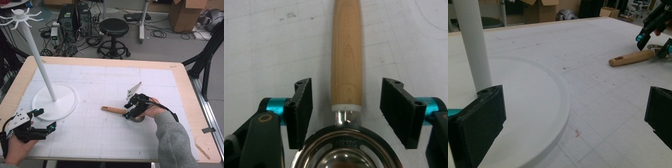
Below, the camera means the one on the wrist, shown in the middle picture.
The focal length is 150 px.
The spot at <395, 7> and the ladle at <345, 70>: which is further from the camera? spot at <395, 7>
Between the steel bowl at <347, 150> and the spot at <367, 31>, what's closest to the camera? steel bowl at <347, 150>
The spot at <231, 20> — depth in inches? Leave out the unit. 5.7
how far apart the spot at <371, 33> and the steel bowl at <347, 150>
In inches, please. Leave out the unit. 3.8
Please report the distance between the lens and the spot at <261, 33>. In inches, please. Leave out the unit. 5.4
